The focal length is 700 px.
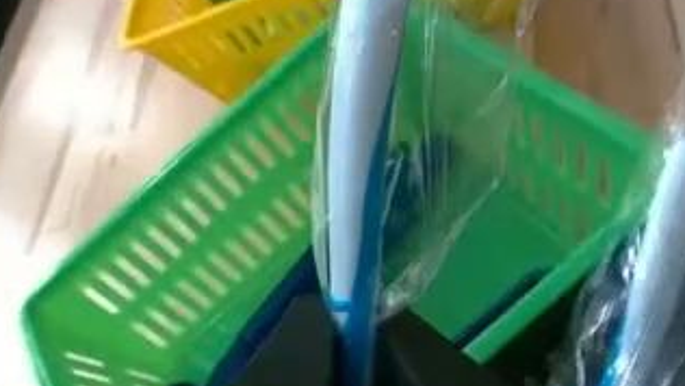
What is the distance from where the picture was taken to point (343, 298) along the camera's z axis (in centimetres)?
9.5

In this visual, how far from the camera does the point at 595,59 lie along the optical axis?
0.930 ft

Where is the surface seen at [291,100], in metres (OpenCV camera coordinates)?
(-0.018, -0.032, 0.248)

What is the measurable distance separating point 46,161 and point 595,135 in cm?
32.9

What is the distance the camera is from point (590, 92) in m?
0.274

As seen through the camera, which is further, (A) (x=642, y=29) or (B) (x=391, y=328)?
(A) (x=642, y=29)

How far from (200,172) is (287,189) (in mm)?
36

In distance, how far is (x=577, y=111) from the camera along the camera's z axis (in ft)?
0.635

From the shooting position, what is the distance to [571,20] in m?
0.302

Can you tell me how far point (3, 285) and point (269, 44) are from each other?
19.5cm

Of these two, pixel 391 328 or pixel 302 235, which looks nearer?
pixel 391 328

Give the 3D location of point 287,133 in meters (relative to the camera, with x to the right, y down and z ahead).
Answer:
(-0.020, -0.021, 0.252)

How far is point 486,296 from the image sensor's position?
232 mm

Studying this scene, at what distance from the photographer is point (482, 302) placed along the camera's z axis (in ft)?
0.758

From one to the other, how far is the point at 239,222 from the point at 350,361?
164mm

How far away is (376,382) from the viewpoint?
89 millimetres

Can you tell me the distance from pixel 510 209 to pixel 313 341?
0.172m

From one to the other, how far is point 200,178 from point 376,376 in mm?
162

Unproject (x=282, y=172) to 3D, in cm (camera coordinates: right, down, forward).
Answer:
(-2.2, -0.7, 25.7)

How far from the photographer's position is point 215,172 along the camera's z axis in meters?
0.242

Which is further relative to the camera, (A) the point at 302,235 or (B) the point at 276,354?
(A) the point at 302,235
